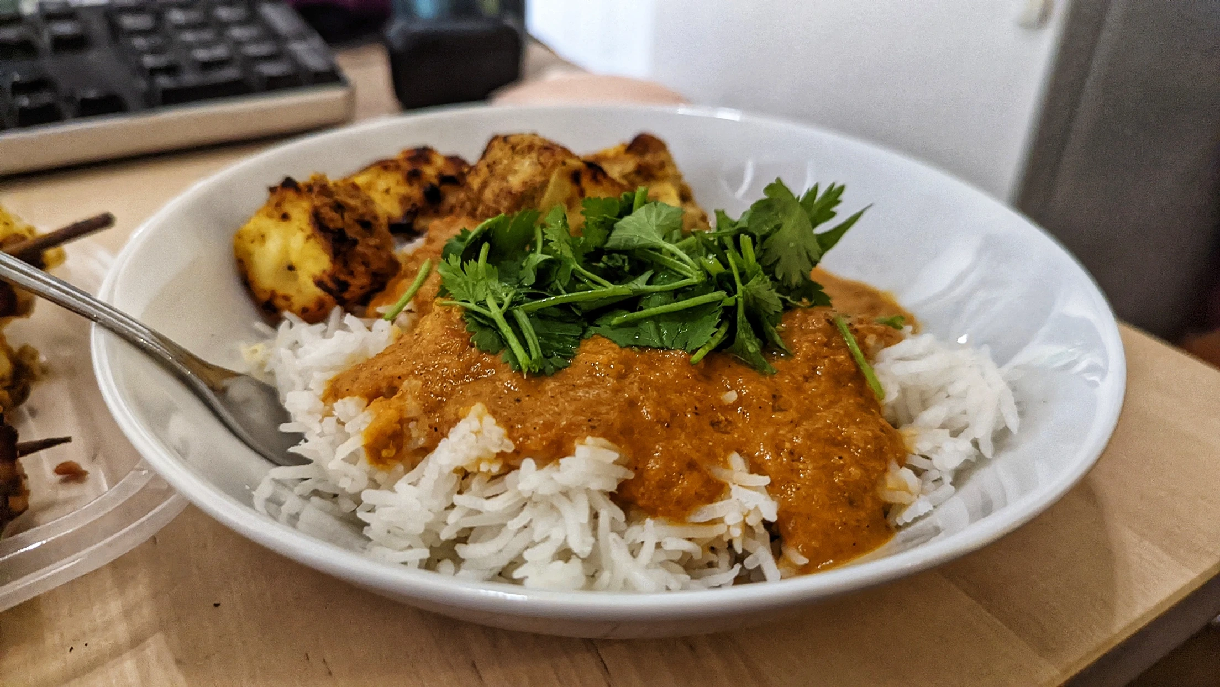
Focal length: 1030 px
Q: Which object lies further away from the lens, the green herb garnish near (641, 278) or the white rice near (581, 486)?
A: the green herb garnish
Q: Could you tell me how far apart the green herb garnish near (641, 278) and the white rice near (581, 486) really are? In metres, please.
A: roughly 0.054 m
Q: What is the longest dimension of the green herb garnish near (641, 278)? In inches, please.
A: roughly 4.0 in
